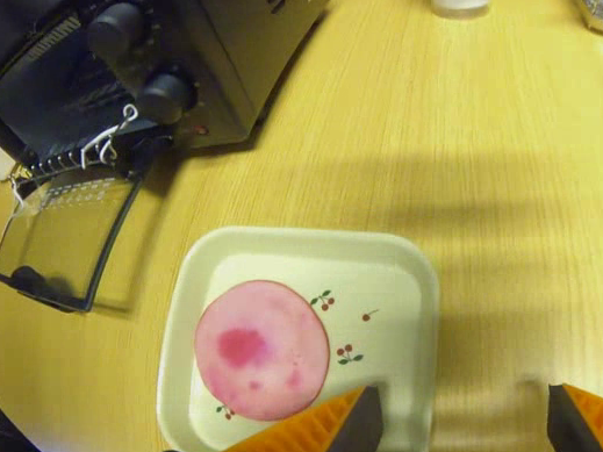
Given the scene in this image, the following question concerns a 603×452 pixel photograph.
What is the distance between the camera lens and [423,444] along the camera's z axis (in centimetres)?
14.3

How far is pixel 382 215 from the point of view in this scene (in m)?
0.21

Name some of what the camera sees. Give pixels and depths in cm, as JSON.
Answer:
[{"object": "black toaster oven", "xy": [195, 31], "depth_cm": 18.7}, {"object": "cream square tray", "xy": [377, 273], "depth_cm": 19.7}, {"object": "food", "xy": [261, 351], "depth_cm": 19.7}, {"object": "pale wood-grain desk", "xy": [544, 157], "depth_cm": 19.2}]

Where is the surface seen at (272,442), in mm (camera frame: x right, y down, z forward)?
(-17, 76, 105)

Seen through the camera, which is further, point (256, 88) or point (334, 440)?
point (256, 88)

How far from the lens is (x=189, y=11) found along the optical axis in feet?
0.57

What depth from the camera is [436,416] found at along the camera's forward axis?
0.482ft

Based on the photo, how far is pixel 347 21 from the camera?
0.37 meters

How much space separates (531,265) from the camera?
163 millimetres

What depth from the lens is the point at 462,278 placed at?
175mm

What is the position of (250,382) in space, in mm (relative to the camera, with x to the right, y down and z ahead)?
(-35, 93, 191)

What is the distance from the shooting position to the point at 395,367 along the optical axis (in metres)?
0.17

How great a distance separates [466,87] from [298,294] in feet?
0.67

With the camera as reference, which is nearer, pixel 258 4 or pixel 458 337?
pixel 458 337

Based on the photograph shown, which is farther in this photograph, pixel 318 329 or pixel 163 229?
pixel 163 229

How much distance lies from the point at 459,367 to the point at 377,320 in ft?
0.16

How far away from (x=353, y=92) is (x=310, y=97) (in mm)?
37

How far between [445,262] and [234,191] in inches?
6.35
